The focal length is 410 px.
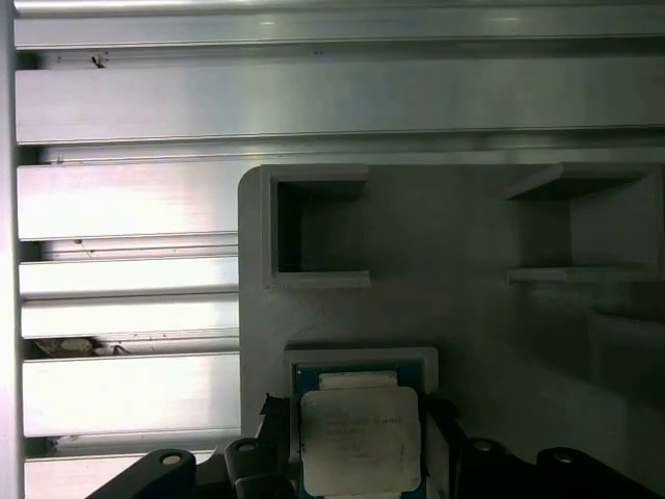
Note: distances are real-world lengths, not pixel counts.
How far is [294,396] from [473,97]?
0.141 meters

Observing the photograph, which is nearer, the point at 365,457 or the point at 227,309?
the point at 365,457

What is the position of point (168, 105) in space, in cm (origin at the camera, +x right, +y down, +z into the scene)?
(-6.7, -6.2, 17.0)

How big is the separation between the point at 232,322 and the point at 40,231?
8.7 centimetres

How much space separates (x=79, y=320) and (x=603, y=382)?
0.699 feet

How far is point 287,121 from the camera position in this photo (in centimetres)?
17.1

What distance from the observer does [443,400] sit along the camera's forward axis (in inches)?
5.92

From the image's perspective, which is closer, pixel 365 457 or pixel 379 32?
pixel 365 457

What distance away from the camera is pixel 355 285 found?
0.126 meters

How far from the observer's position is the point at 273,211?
126mm

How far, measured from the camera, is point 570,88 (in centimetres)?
17.4

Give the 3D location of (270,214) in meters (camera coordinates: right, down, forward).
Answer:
(-0.018, -0.012, 0.125)

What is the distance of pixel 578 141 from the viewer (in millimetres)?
176

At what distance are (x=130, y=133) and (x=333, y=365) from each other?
0.125 meters

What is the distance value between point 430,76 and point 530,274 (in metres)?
0.091

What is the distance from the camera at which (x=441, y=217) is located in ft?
0.541

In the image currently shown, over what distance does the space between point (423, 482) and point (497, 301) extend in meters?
0.074

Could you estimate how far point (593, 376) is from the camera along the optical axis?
0.541ft

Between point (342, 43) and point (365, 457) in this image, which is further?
point (342, 43)

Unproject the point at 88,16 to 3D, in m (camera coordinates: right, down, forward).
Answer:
(-0.102, -0.100, 0.171)

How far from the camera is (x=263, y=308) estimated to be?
0.532 ft
